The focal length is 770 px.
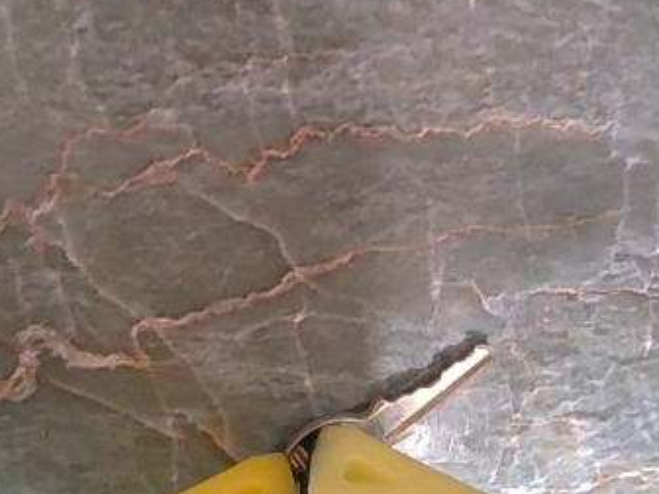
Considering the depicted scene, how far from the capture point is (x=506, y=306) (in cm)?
9.6

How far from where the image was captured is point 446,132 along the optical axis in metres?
0.08

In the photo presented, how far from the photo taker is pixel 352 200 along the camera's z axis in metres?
0.09

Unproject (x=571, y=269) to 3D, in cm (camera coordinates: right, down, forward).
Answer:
(2.9, 0.3, 9.5)

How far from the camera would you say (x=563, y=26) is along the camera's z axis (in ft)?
0.27

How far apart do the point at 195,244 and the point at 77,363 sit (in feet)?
0.06

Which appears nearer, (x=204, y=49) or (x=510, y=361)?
(x=204, y=49)

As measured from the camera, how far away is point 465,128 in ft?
0.28

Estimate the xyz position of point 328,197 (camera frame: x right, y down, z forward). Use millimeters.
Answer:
(0, -6, 84)

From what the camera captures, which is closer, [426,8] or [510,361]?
[426,8]

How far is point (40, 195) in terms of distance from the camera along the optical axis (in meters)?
0.08

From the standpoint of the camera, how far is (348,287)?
0.294 feet

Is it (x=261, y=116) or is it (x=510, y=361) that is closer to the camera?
(x=261, y=116)

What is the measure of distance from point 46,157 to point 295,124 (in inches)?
1.01

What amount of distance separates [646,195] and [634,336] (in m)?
0.02

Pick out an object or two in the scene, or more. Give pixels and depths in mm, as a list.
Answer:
- small silver key (432, 385): 98 mm

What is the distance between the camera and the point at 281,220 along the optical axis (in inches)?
3.32
